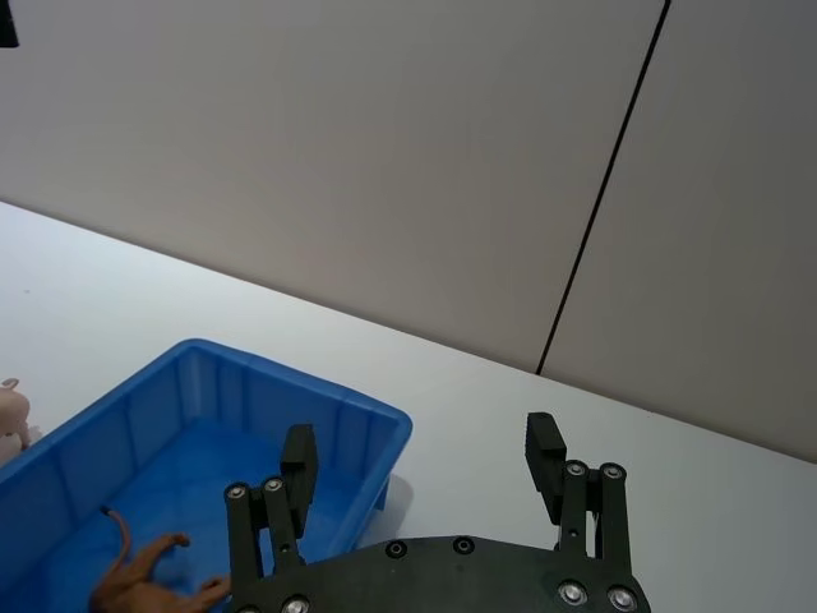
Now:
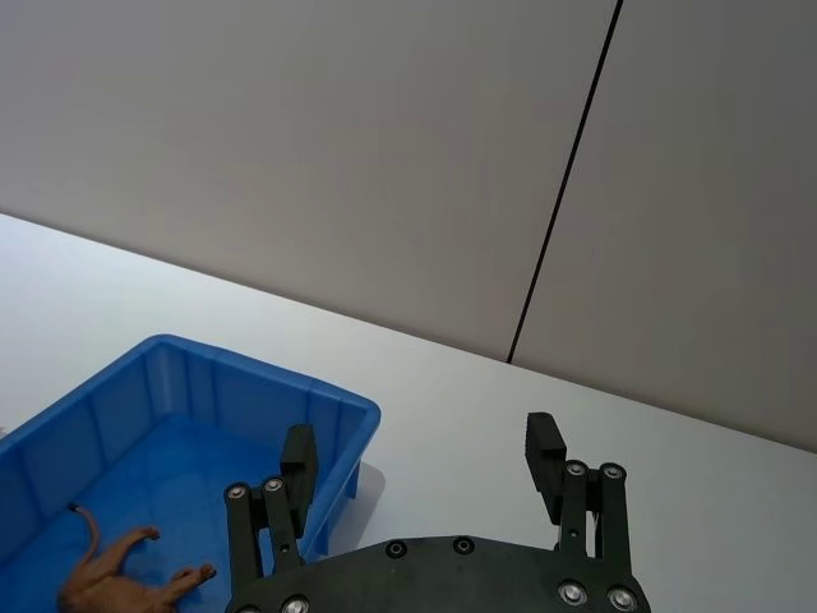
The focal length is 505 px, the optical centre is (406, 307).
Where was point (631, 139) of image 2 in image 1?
[673, 149]
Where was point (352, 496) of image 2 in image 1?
[381, 507]
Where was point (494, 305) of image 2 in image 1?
[525, 316]
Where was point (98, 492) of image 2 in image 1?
[129, 495]
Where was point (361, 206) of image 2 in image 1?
[393, 212]
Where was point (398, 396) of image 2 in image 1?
[427, 406]
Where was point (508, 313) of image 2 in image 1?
[539, 324]
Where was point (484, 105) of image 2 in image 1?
[521, 112]
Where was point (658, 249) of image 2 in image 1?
[697, 262]
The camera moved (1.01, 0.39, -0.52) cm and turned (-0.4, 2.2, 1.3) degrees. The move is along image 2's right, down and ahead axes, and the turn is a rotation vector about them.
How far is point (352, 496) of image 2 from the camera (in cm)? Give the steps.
Same point in image 1: (381, 507)
Lens distortion: small
Corrected for the turn = (381, 507) rotated by (0.4, -2.2, -1.3) degrees = (366, 504)
Shift in x = 366 - 352 = 14 px
Pixels from centre = 366 - 406 = -40 px
Depth = (focal length * move right - pixels from centre * move ahead) / shift = (505 * 1.01 - (-40) * (-0.52)) / 14 = (510.05 - 20.8) / 14 = 489.25 / 14 = 34.9 cm
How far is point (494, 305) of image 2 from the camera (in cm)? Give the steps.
Same point in image 1: (525, 316)
Lens distortion: small
Corrected for the turn = (525, 316) rotated by (0.4, -2.2, -1.3) degrees = (505, 310)
Shift in x = 505 - 494 = 11 px
Pixels from centre = 505 - 406 = 99 px
Depth = (focal length * move right - pixels from centre * move ahead) / shift = (505 * 1.01 - 99 * (-0.52)) / 11 = (510.05 - (-51.48)) / 11 = 561.53 / 11 = 51.0 cm
